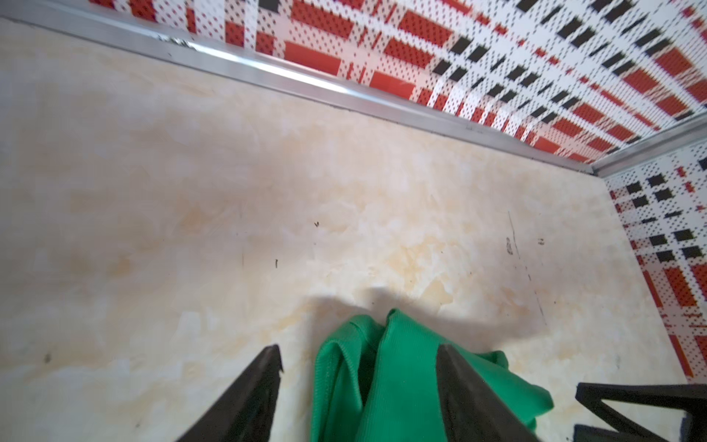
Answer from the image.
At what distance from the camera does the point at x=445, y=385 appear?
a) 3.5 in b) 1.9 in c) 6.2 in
a)
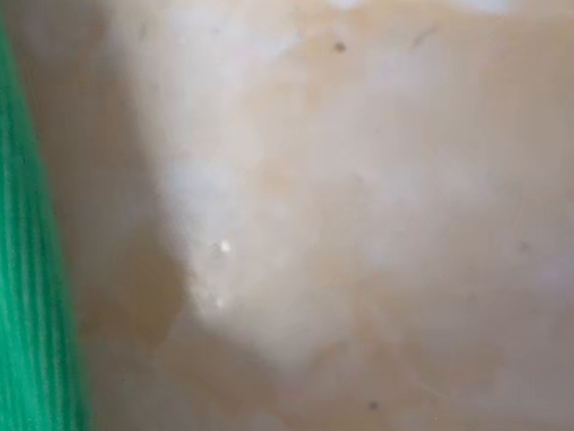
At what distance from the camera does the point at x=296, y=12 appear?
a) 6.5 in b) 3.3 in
b)
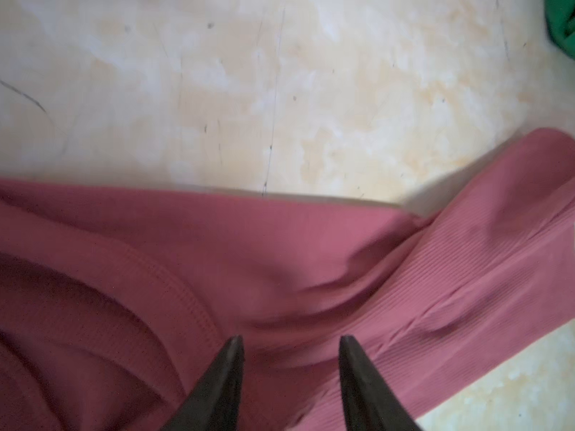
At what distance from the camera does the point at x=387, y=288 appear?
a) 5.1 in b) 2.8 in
a)
